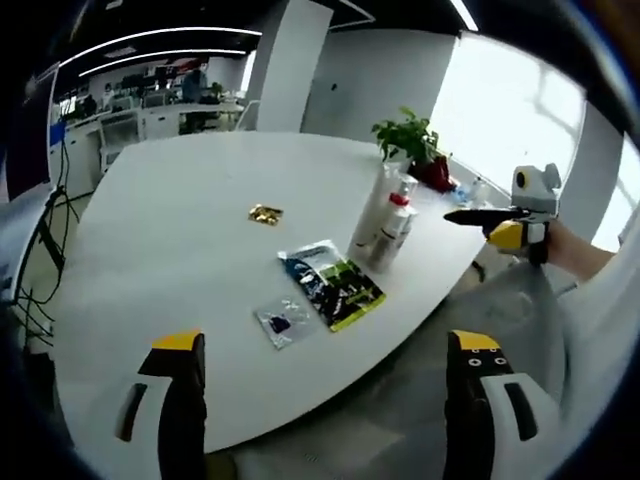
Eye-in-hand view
**whats closer to the camera the upright bottles located at x=385, y=224 or the gold packet located at x=264, y=213**
the upright bottles

**What's the depth to the surface at x=360, y=124?**
276.9 centimeters

**By how much does the camera's distance to the surface at x=382, y=93 exceed its distance to the surface at x=340, y=413?**
216.1 centimeters

**Tell me how far into the scene the surface at x=291, y=389 sits, measured from the camera.**
19.1 centimeters

**For this image, determine the depth of the surface at x=448, y=208.**
82.4 centimeters

